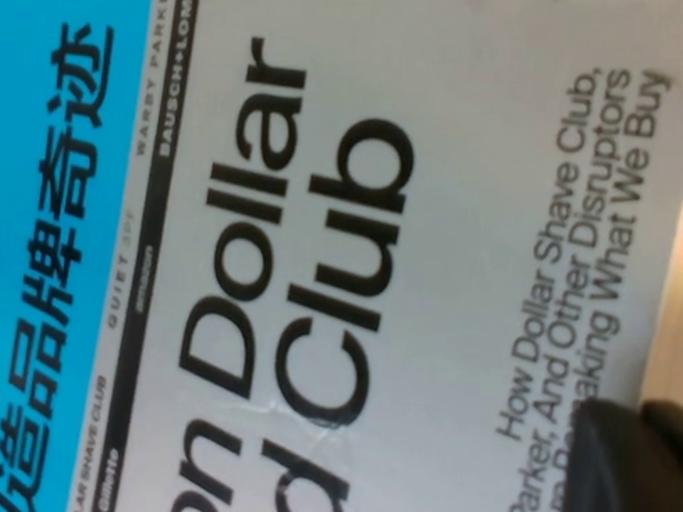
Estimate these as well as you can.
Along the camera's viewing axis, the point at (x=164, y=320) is 0.180 metres out.
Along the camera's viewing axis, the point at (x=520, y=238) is 0.132 metres out.
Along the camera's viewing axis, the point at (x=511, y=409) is 0.133 metres out.
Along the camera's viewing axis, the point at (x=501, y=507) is 0.134 metres out.
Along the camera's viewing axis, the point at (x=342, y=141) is 0.152 metres out.
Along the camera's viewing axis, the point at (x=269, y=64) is 0.162 metres out.
